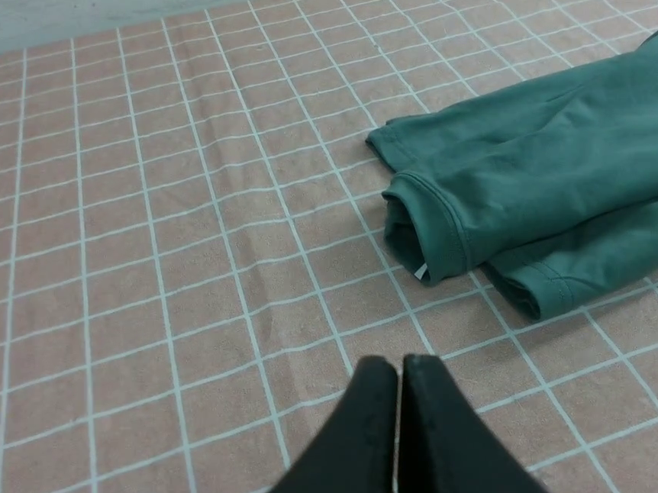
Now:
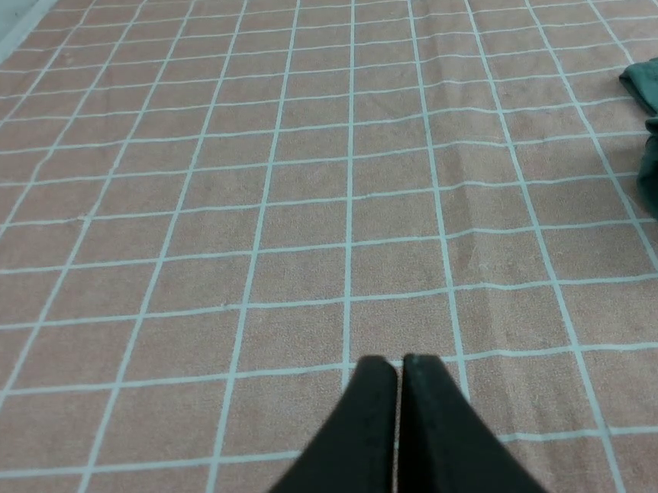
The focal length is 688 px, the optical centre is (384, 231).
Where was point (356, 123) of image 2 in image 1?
[155, 220]
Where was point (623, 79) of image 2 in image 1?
[368, 143]
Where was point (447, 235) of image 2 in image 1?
[250, 313]
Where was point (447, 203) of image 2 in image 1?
[246, 283]
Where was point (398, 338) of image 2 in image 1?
[224, 412]
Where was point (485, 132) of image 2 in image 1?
[266, 211]
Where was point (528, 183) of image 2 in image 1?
[307, 252]
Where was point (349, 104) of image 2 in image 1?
[145, 202]
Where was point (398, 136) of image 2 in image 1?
[194, 227]
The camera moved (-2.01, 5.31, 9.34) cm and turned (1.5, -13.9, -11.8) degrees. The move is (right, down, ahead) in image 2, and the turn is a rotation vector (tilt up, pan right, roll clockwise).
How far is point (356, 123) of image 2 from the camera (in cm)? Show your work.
Match in image 1: (155, 220)
Lens distortion: small
With the camera's turn undone = (155, 220) rotated by (-1.5, 13.9, 11.8) degrees = (334, 210)
Parallax in y = 210 - 123 = 87 px
Pixels from centre = 210 - 231 = -21 px
Depth = (focal length × move down - pixels from centre × move ahead) / parallax = (688 × 5.31 - (-21) × 9.34) / 87 = (3653.28 - (-196.14)) / 87 = 3849.42 / 87 = 44.2 cm
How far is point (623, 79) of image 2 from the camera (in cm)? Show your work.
Match in image 1: (368, 143)
Lens distortion: small
With the camera's turn undone = (368, 143) rotated by (-1.5, 13.9, 11.8) degrees = (553, 175)
Parallax in y = 175 - 79 = 96 px
Pixels from centre = 175 - 231 = -56 px
Depth = (focal length × move down - pixels from centre × move ahead) / parallax = (688 × 5.31 - (-56) × 9.34) / 96 = (3653.28 - (-523.04)) / 96 = 4176.32 / 96 = 43.5 cm
